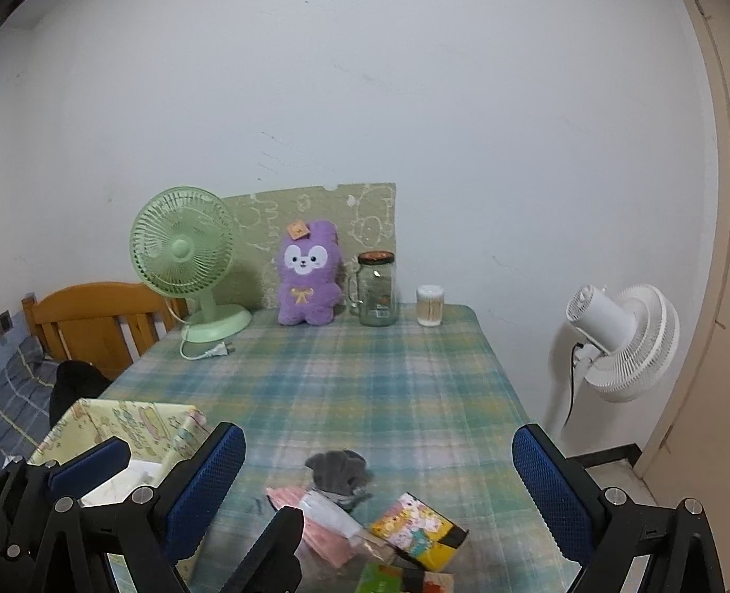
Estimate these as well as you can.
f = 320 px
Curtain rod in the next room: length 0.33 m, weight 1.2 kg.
Input: What is the distance between the camera and the white floor fan at (622, 339)? Use meters. Roughly is fine. Number only.
Output: 0.53
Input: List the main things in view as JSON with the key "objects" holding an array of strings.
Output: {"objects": ["green fan", "white fan", "purple plush toy", "glass jar with handle", "small white-topped container", "plaid tablecloth", "patterned box", "grey crumpled item", "yellow cartoon-print pack", "wooden headboard"]}
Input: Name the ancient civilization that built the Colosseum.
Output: The Romans
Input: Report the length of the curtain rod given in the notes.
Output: 0.33 m
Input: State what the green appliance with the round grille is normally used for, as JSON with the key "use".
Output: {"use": "blowing air to keep people cool"}
Input: Give the 3D distance separating the white packet at (331, 509) and the point at (429, 305). Use meters. Roughly is fine. Number only.
Output: 0.46
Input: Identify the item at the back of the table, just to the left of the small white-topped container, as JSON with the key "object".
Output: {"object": "glass jar with a handle and a lid"}
